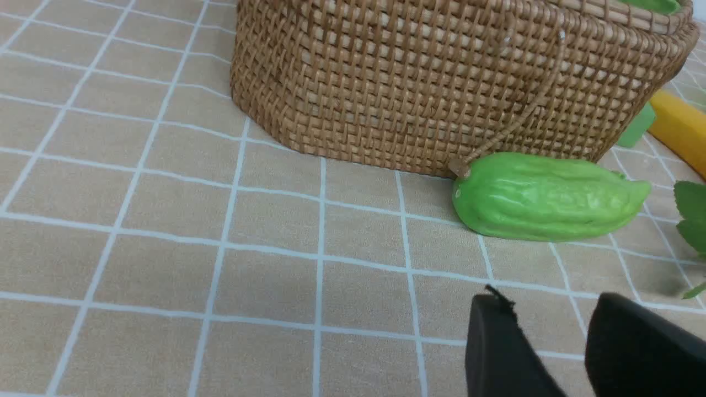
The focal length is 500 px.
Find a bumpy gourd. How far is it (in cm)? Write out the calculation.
Location: (528, 197)
Edge pixels: (546, 240), (555, 158)
Size in pixels = √((555 − 546)² + (240 − 158)²) = 82 px
Real size ≈ 4.7 cm
Depth = focal length × real size ÷ size in pixels = 500 × 4.7 ÷ 82 = 28.7 cm
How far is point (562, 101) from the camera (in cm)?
27.6
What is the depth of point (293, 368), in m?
0.200
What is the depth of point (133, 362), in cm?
18.3
